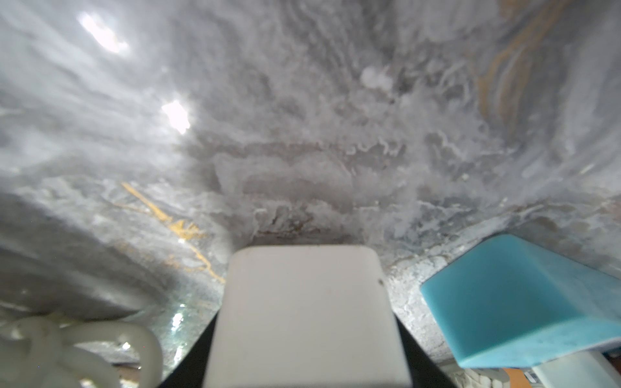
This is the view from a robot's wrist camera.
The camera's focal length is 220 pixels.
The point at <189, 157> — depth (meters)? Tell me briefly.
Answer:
The point at <189, 157> sits 0.053m from the camera.
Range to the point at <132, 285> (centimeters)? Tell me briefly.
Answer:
The distance from the camera to the point at <132, 285> is 8.2cm.
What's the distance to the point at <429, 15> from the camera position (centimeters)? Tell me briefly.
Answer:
The range from the camera to the point at <429, 15> is 4.1cm.
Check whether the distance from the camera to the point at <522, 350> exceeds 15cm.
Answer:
no
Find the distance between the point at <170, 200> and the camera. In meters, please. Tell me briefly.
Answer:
The range from the camera to the point at <170, 200> is 0.060m.
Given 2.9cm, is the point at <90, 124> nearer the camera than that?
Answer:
no
